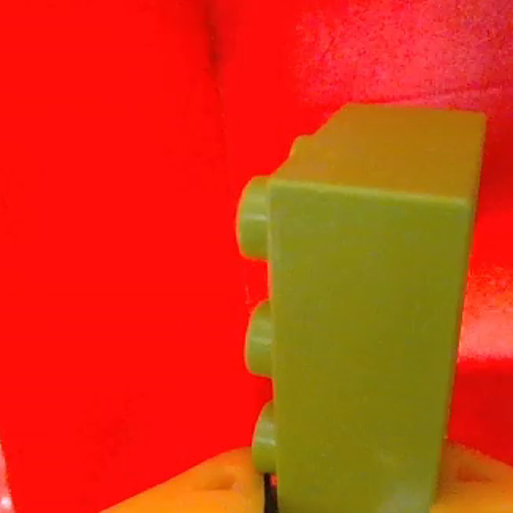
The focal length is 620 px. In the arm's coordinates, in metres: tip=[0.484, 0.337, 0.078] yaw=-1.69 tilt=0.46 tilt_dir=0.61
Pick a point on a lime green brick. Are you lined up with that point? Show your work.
Lime green brick: pixel (368, 355)
Going straight down, the gripper lands at: (340, 479)
Gap right in the picture ~ 0.011 m
Gap up in the picture ~ 0.026 m
Picture right, in the arm's axes = (cos(yaw), sin(yaw)) = (cos(-1.69), sin(-1.69)) = (-0.119, -0.993)
Picture up, in the arm's axes = (-sin(yaw), cos(yaw)) = (0.993, -0.119)
Move = gap right * picture right + gap up * picture up = 0.011 * (-0.119, -0.993) + 0.026 * (0.993, -0.119) = (0.025, -0.014) m
Goal = tip + move = (0.484, 0.337) + (0.025, -0.014) = (0.509, 0.323) m
Length of the move = sqrt(0.025**2 + (-0.014)**2) = 0.029 m
Lined up (within 0.02 m)? 0.029 >= 0.02, so no
